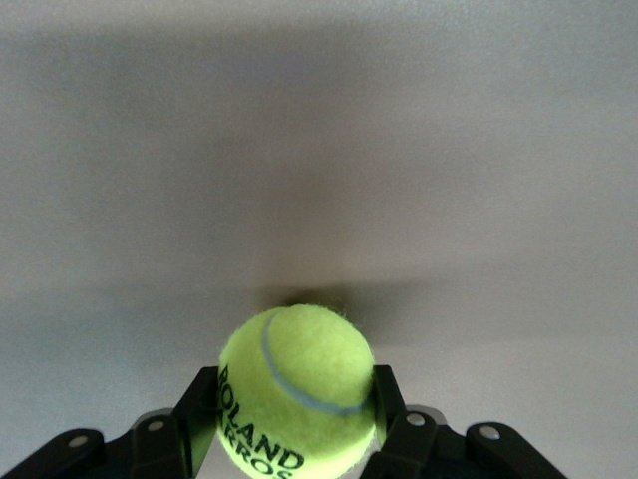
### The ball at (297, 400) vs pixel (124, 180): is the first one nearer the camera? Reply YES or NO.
YES

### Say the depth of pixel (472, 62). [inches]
4.8 inches

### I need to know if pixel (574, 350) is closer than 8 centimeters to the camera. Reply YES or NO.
NO

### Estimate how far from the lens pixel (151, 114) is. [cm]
13.3 centimeters

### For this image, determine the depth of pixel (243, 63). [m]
0.124 meters

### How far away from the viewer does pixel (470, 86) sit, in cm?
12.6 centimeters

